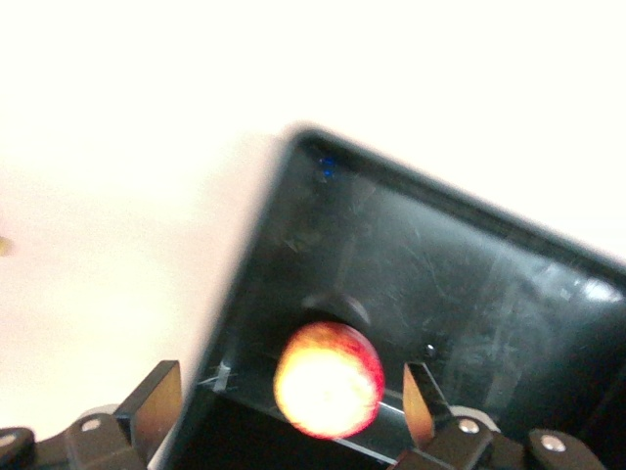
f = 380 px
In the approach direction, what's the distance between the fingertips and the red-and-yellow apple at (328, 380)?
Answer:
7.5 cm.
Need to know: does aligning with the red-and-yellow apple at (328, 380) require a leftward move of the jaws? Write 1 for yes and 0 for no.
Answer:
0
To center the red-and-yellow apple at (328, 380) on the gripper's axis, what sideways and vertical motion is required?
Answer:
1.8 cm right, then 3.5 cm down.
